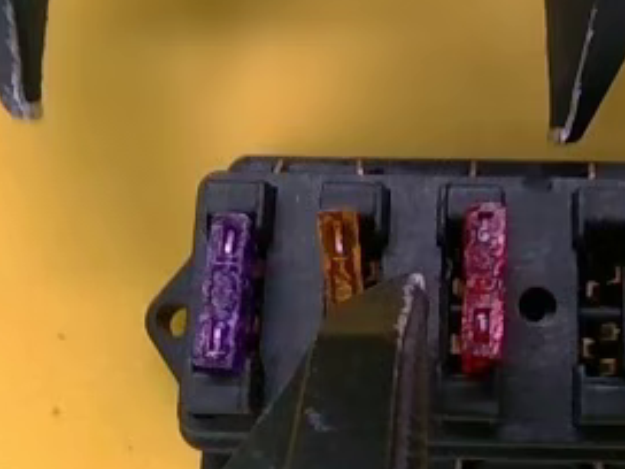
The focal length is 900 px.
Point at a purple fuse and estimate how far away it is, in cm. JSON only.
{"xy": [226, 293], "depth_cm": 11.2}
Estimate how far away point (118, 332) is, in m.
0.139
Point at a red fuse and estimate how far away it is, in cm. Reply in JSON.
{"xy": [485, 228], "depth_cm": 11.5}
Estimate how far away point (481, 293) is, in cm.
11.2
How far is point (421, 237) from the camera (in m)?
0.117
